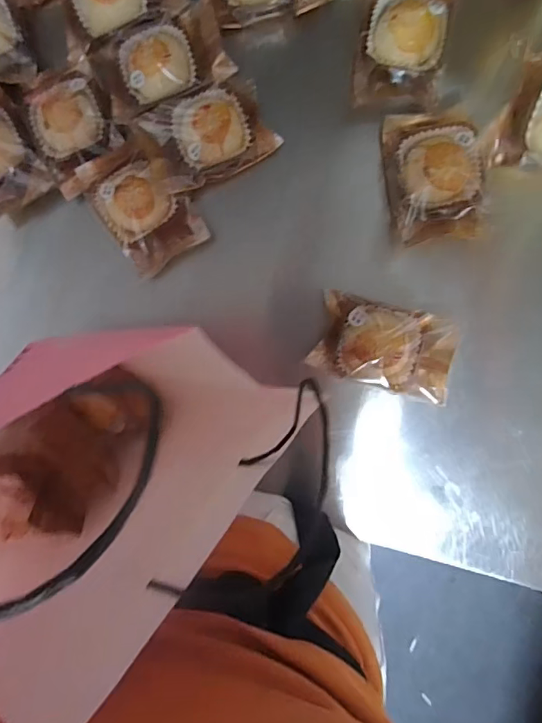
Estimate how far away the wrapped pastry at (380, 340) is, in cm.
42.6
